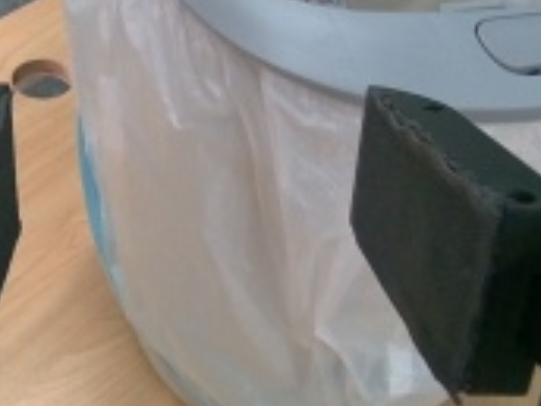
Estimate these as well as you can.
* **relative depth pixel (4, 401) wrt pixel (382, 322):** 100 millimeters
* **pixel (511, 118) z-depth:** 196 millimeters
* **pixel (139, 14) z distance from camera:** 221 millimeters
* **foreground pick, pixel (190, 401) vs pixel (432, 70):** pixel (432, 70)
* **pixel (158, 184) depth value:** 238 millimeters
* **pixel (139, 14)–pixel (190, 401) distance:** 214 millimeters
* **Distance (pixel (158, 184), pixel (511, 118)):** 112 millimeters
